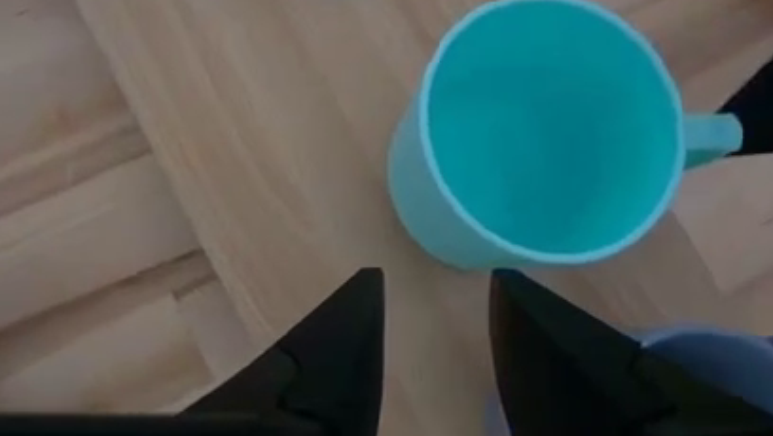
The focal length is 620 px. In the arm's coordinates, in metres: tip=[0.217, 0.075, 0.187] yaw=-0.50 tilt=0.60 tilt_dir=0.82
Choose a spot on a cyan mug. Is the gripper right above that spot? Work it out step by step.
Cyan mug: at (548, 135)
Going straight down, the gripper lands at: (336, 330)
Error right in the picture: about 0.083 m
Error up in the picture: about 0.080 m
Picture right, in the arm's axes = (cos(yaw), sin(yaw)) = (cos(-0.50), sin(-0.50)) = (0.878, -0.479)
Picture up, in the arm's axes = (-sin(yaw), cos(yaw)) = (0.479, 0.878)
Move = error right * picture right + error up * picture up = 0.083 * (0.878, -0.479) + 0.080 * (0.479, 0.878) = (0.111, 0.030) m
New position = tip + move = (0.217, 0.075) + (0.111, 0.030) = (0.328, 0.105) m
Length of the move = sqrt(0.111^2 + 0.030^2) = 0.115 m
Lined up (within 0.02 m)? 0.115 >= 0.02, so no
